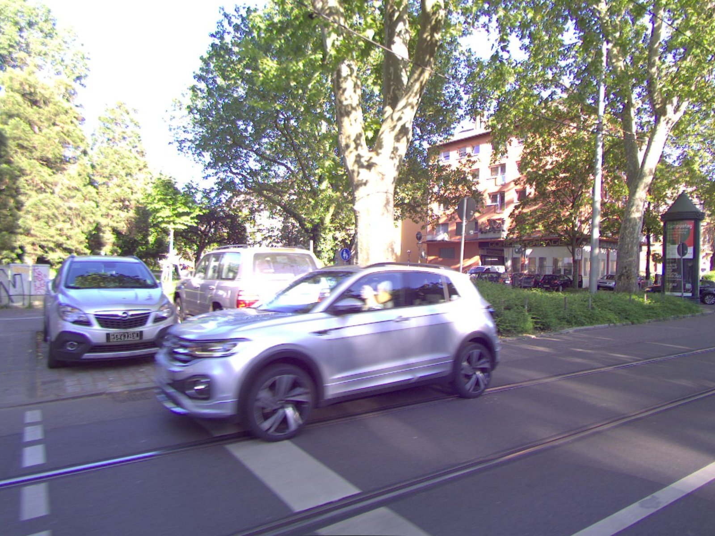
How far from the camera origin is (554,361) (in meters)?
7.44

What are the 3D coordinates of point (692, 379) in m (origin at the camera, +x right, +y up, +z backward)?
(4.89, -1.56, -6.44)

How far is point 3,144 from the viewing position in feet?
96.6

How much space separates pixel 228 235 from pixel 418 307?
4539cm

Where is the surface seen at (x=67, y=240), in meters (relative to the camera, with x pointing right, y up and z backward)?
(-21.06, 1.88, -31.78)

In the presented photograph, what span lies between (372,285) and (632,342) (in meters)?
7.87

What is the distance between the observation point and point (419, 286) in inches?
208

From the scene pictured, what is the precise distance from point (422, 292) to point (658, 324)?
1199 centimetres

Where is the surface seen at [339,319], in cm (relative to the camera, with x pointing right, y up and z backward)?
(-17, -47, -424)

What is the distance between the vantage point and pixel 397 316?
4586mm

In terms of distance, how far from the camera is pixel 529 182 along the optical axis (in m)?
39.3

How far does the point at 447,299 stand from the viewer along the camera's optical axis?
5.86 meters

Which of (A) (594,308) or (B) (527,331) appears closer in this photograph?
(B) (527,331)

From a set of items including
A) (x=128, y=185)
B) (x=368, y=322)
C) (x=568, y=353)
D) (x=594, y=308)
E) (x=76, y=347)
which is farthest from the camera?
(x=128, y=185)

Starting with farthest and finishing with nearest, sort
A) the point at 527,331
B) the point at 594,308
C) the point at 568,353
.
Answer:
the point at 594,308 > the point at 527,331 > the point at 568,353

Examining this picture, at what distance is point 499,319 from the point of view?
5.62 m

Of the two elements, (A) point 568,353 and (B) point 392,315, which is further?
(A) point 568,353

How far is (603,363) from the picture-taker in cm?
729

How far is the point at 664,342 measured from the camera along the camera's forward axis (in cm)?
967

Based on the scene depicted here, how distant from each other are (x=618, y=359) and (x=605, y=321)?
7032mm

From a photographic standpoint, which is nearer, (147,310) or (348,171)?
(147,310)

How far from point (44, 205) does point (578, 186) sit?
39880mm

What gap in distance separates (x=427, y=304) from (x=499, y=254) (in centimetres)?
5094
